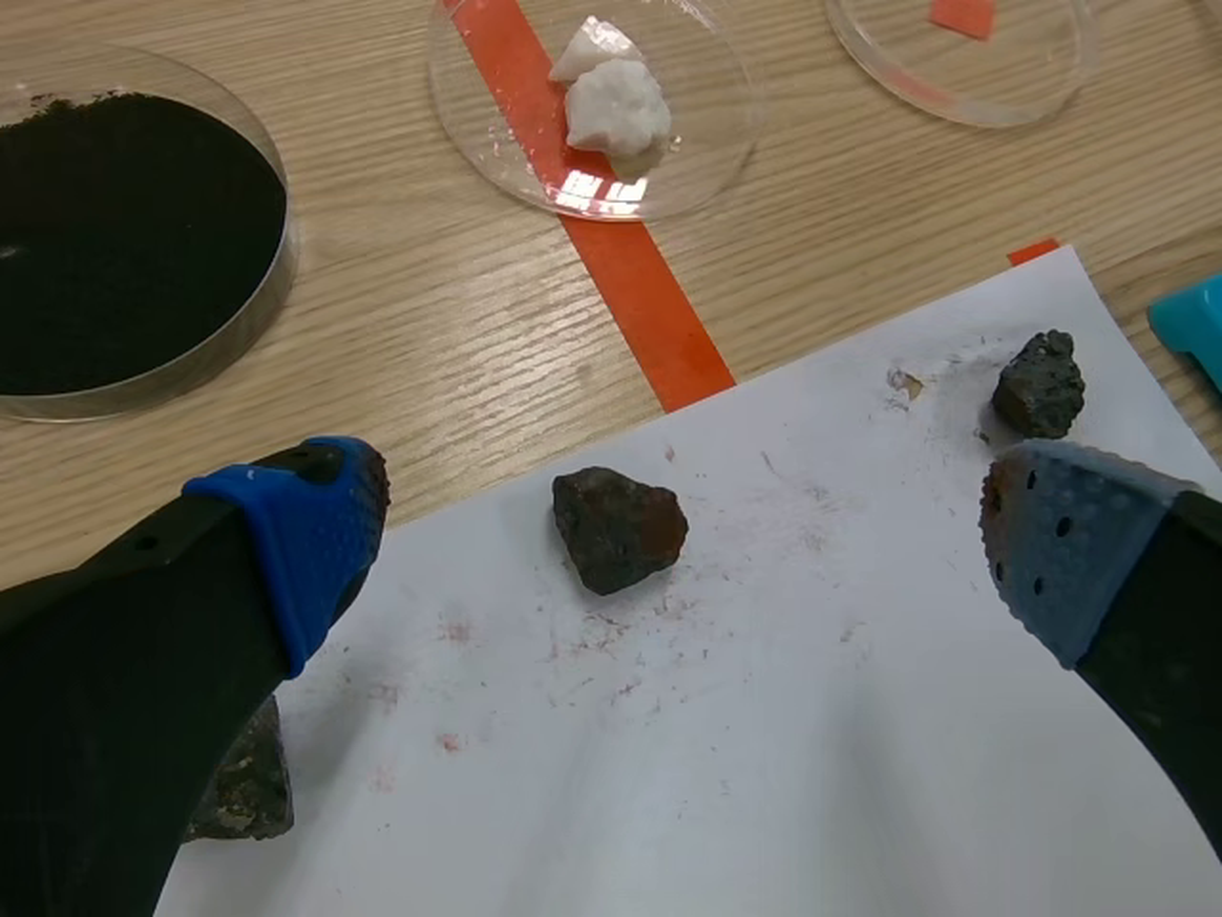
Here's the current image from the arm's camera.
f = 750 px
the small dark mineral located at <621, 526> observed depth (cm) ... 15
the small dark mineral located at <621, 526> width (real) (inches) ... 1
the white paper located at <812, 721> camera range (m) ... 0.16
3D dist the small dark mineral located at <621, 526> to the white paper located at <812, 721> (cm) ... 6
